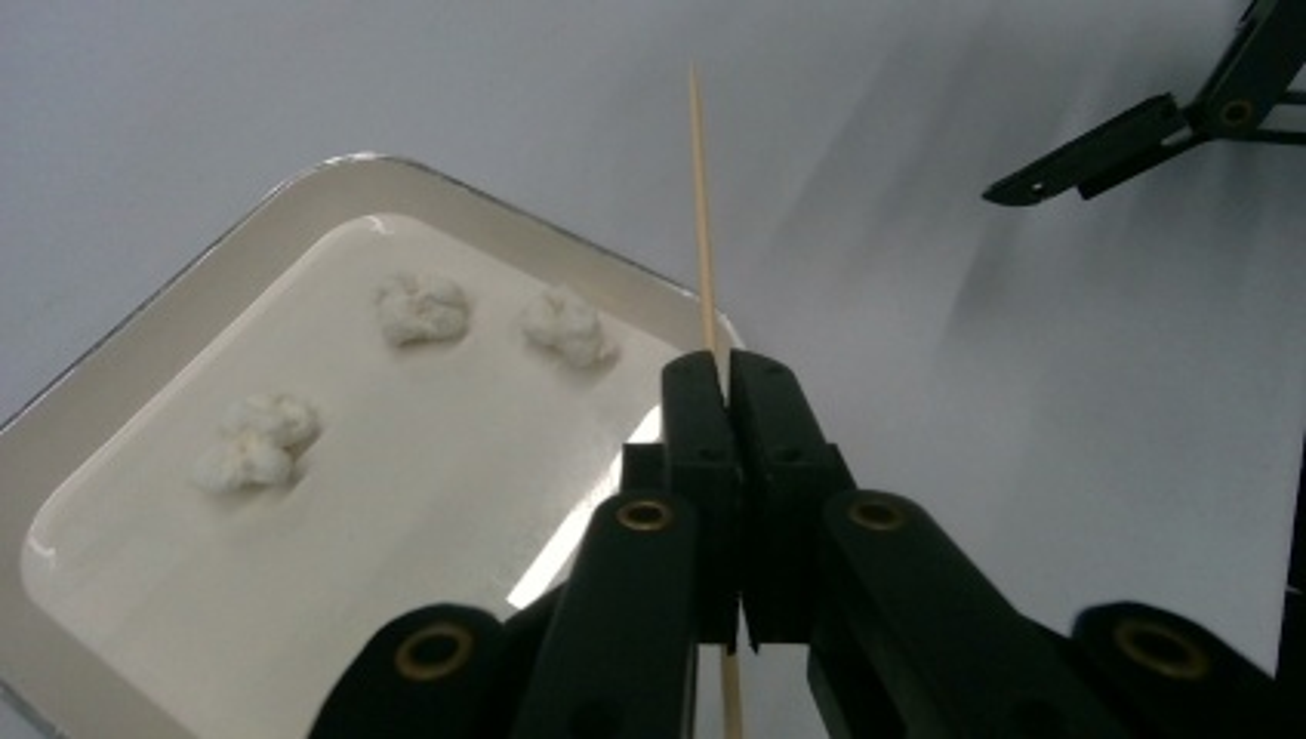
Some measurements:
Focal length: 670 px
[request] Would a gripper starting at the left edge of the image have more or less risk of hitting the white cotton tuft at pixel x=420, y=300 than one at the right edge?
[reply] more
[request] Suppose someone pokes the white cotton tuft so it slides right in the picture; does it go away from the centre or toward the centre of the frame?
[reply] toward the centre
